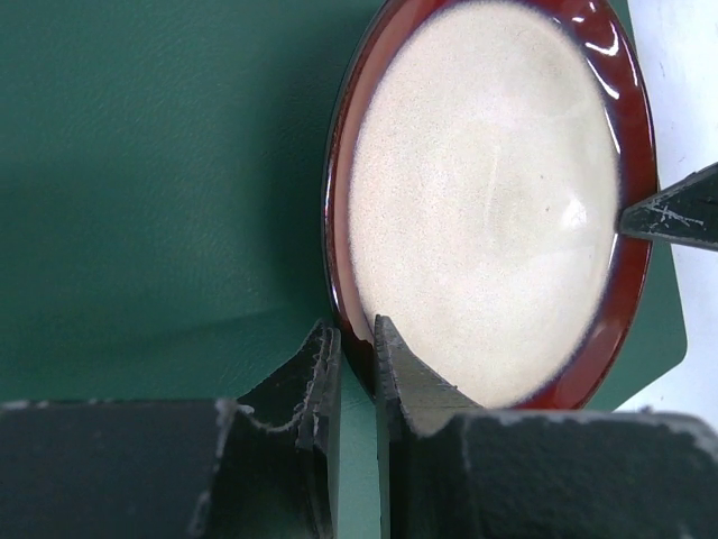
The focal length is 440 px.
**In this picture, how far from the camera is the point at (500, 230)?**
The point at (500, 230) is at a depth of 188 millimetres.

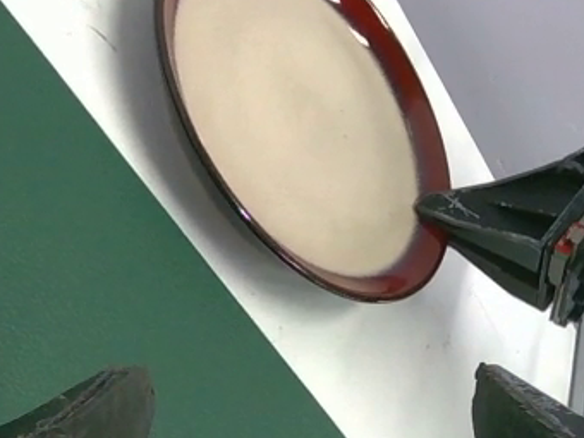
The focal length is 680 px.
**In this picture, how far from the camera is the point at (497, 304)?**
The point at (497, 304) is at a depth of 491 millimetres.

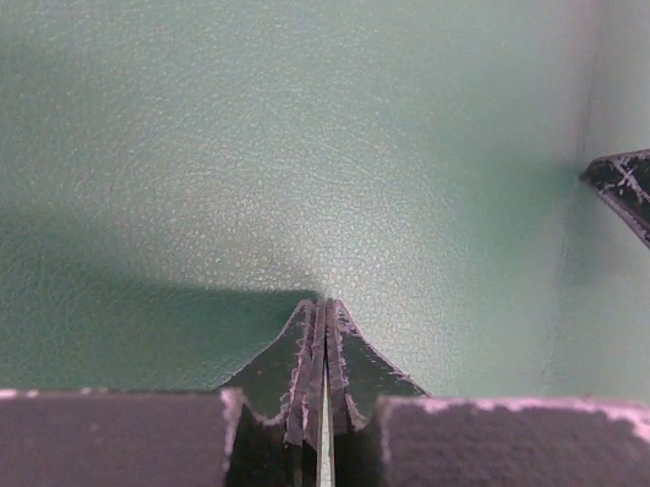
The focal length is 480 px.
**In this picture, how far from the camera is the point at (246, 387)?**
The point at (246, 387) is at a depth of 81 millimetres.

